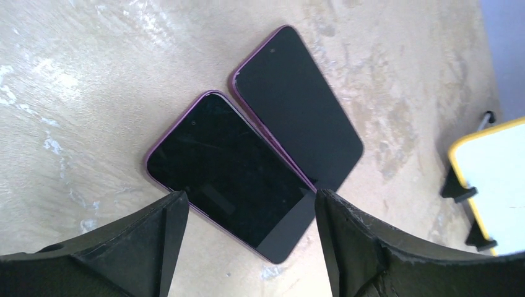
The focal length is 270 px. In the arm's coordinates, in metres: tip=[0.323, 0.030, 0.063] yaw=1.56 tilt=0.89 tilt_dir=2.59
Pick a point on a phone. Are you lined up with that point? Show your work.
Phone: at (212, 159)
Where the gripper would land if it went straight down: (220, 181)
Gap right in the image ≈ -0.005 m
Gap up in the image ≈ 0.015 m
Image right, in the arm's axes = (cos(yaw), sin(yaw)) = (cos(1.56), sin(1.56)) = (0.011, 1.000)
Image up, in the arm's axes = (-sin(yaw), cos(yaw)) = (-1.000, 0.011)
Move = gap right · image right + gap up · image up = -0.005 · (0.011, 1.000) + 0.015 · (-1.000, 0.011) = (-0.015, -0.005) m
Target = tip + move = (0.323, 0.030) + (-0.015, -0.005) = (0.308, 0.025) m
Distance to move = √((-0.015)² + (-0.005)²) = 0.016 m
Lined up (within 0.02 m)? 0.016 < 0.02, so yes
